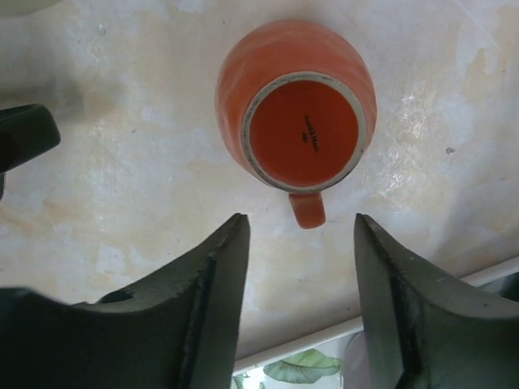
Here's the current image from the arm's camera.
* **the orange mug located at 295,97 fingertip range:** 5.6 cm.
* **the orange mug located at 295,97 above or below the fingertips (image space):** Above.
